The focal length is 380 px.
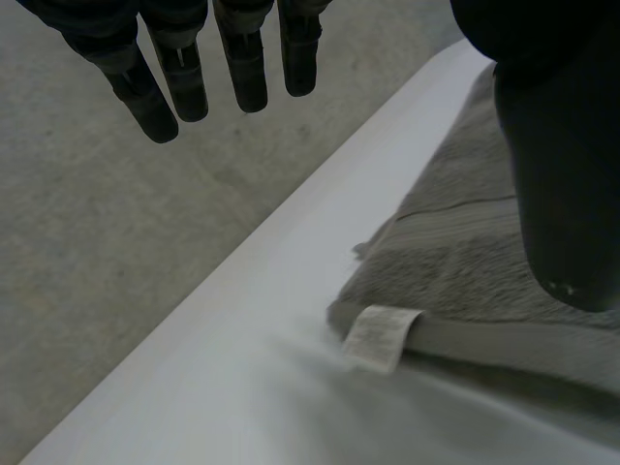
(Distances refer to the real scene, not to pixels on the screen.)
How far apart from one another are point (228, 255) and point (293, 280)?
0.955ft

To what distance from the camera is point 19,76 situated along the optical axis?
528mm

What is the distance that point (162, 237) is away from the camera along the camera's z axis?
0.621 meters

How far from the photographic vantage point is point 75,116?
561mm

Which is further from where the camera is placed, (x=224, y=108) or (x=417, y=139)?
(x=224, y=108)

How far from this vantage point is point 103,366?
57.8cm

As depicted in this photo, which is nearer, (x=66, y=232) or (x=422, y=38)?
(x=66, y=232)

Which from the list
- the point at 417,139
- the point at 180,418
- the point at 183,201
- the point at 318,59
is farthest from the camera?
the point at 318,59

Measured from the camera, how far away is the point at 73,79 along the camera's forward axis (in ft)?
1.835

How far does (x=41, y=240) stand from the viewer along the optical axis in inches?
21.25

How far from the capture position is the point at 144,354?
21.52 inches

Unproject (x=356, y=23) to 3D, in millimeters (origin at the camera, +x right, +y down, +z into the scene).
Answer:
(97, -458, 815)

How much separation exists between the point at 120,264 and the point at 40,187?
155 millimetres

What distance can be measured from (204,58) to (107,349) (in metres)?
0.505

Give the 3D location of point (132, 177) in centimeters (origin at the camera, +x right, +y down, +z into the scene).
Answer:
(-28.3, -9.2, 59.9)

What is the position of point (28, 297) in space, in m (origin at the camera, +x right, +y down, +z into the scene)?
(-0.399, 0.088, 0.533)

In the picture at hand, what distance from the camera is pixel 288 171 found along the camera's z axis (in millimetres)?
735

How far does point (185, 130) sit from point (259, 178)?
0.151 metres

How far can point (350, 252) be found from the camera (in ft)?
1.239

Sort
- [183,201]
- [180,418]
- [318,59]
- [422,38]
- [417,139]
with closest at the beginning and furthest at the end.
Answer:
[180,418] < [417,139] < [183,201] < [318,59] < [422,38]

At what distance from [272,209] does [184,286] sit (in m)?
0.209

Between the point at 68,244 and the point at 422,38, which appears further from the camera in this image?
the point at 422,38

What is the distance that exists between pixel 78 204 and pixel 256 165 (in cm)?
29.4
